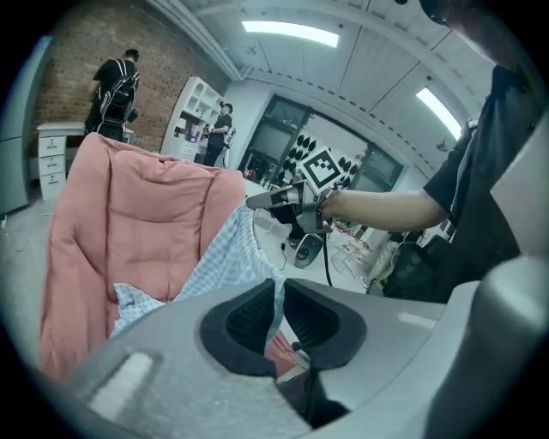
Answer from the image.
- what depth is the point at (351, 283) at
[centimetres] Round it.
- 173cm
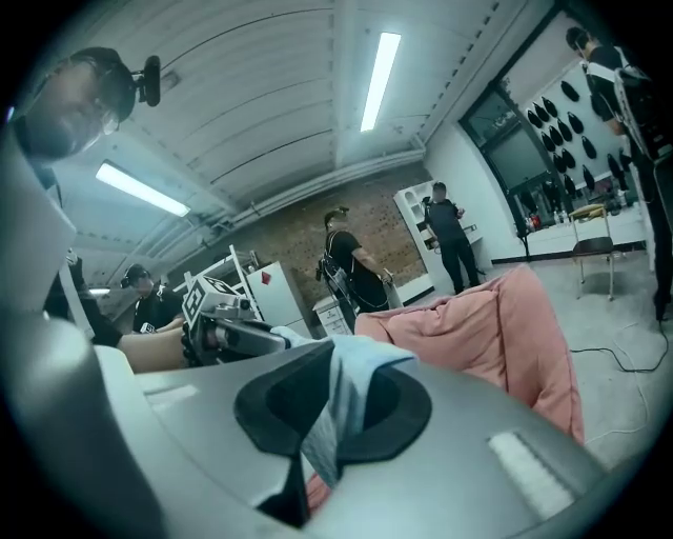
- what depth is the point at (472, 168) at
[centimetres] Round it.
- 189cm
